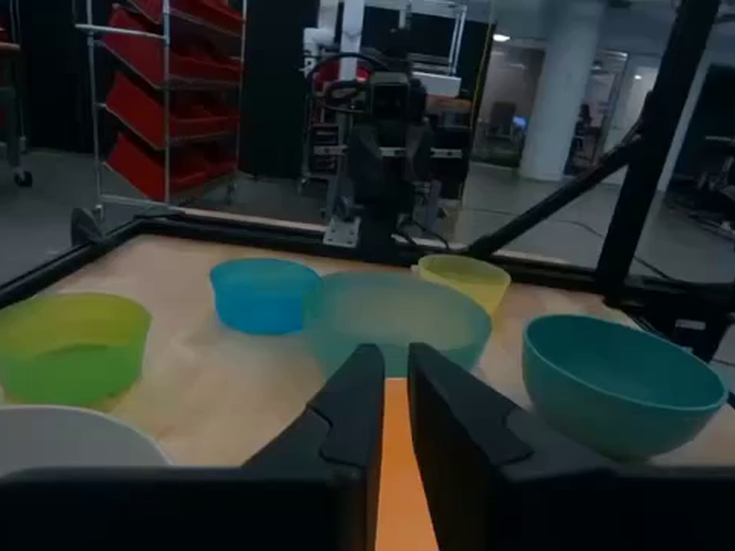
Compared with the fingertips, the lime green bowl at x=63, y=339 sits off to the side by 27 cm left.
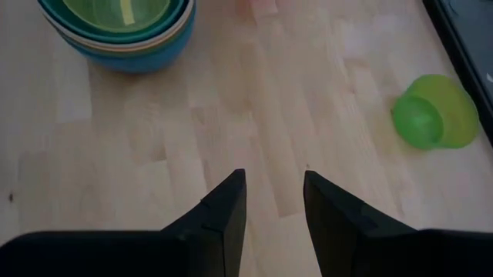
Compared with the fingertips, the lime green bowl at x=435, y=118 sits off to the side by 30 cm right.
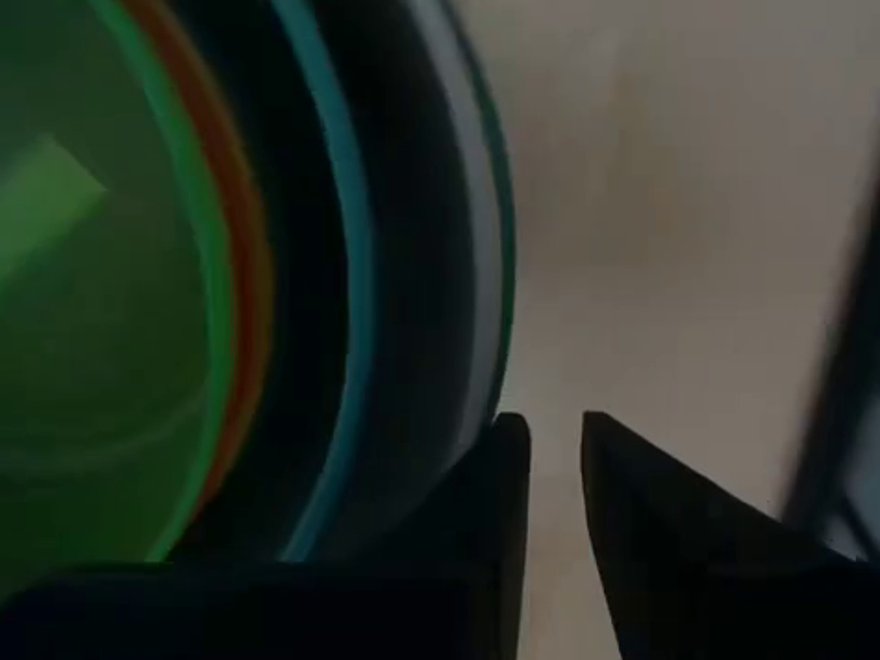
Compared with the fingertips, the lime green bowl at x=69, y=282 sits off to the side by 13 cm left.
